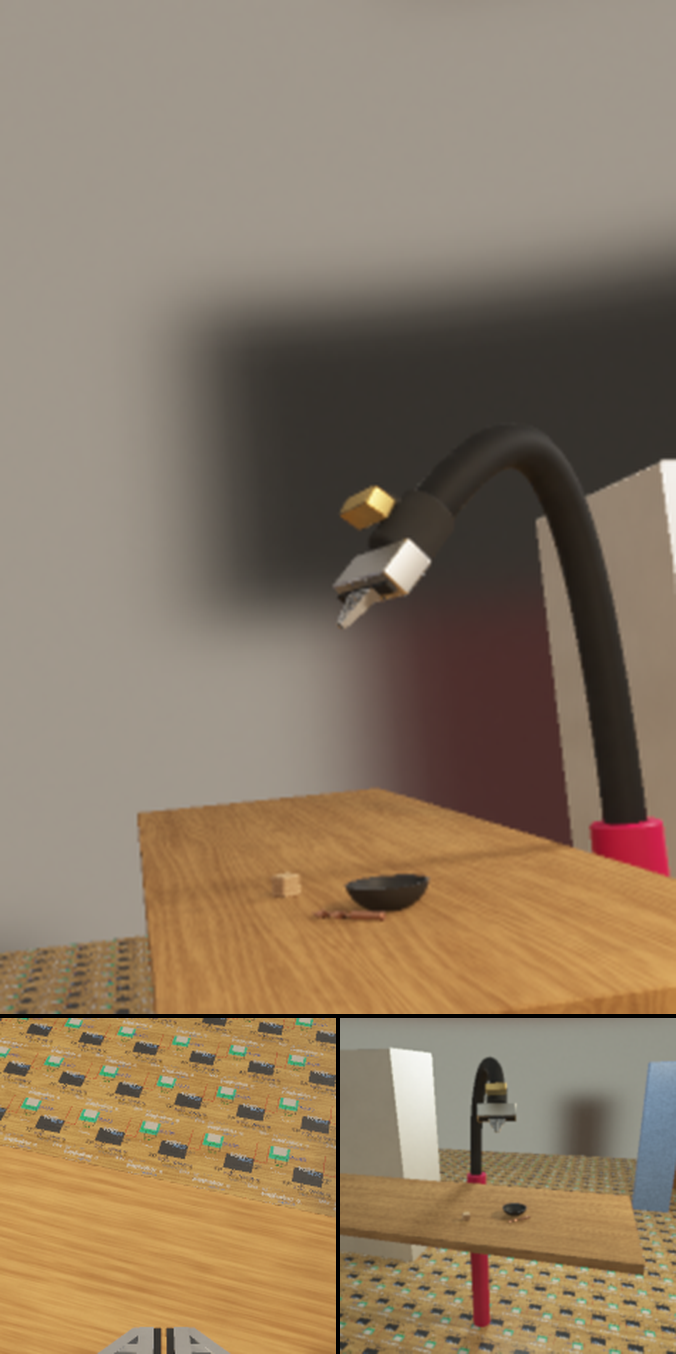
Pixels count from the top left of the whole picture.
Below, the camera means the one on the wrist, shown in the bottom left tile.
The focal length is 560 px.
depth to the point at column 218, row 1115	153.6 centimetres
sensor-to-point at column 180, row 1252 distance	43.2 centimetres
the point at column 57, row 1347 range from camera	39.2 centimetres
range the point at column 218, row 1115 to the point at column 180, row 1252	113.8 centimetres
camera range to the point at column 204, row 1158	145.9 centimetres
